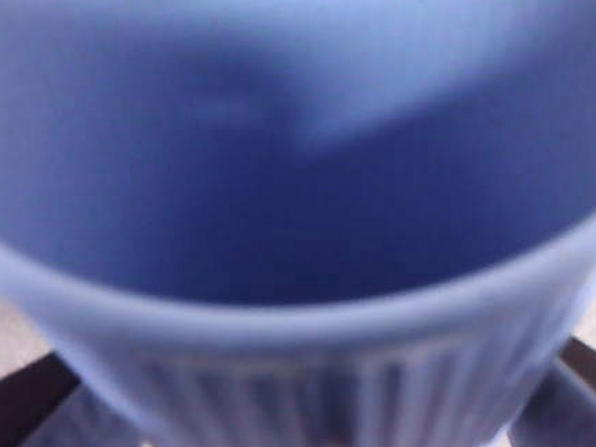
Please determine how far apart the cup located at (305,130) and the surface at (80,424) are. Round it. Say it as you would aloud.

seven centimetres

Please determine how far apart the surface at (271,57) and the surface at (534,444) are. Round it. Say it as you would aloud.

eight centimetres

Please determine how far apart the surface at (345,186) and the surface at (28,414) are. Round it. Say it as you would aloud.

seven centimetres

